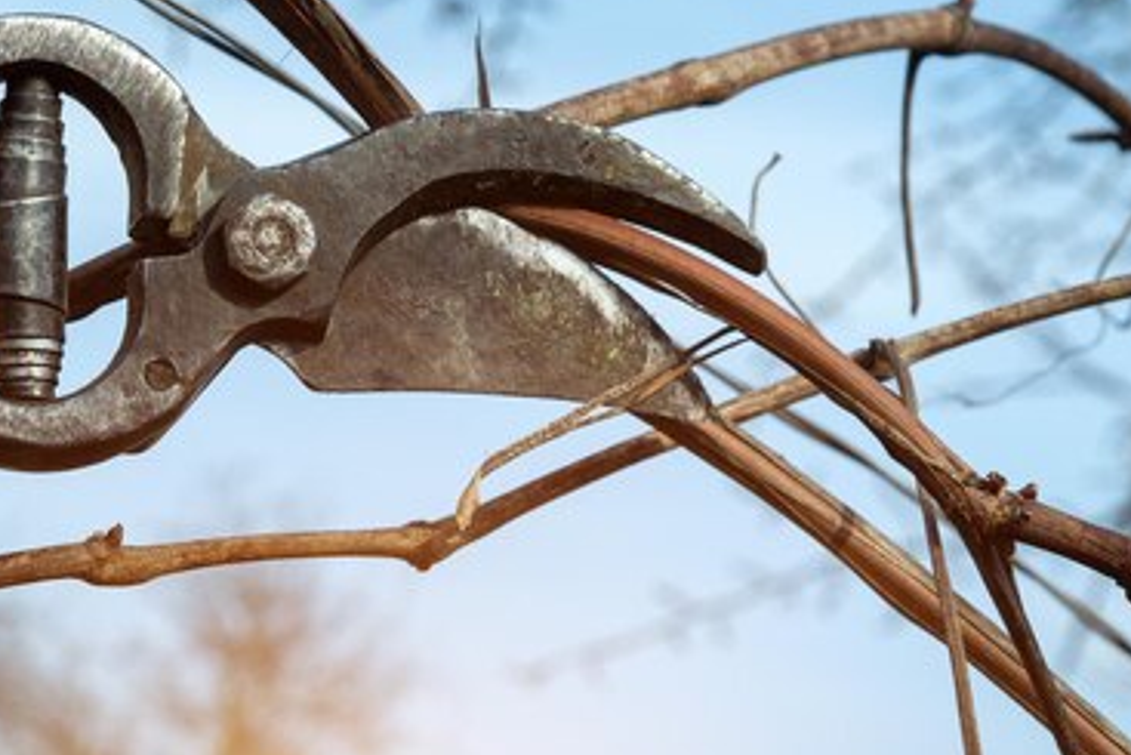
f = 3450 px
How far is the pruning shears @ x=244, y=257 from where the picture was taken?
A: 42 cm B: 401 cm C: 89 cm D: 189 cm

A

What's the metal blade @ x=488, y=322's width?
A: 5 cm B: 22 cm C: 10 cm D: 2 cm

D

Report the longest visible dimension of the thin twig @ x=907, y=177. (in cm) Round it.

4 cm

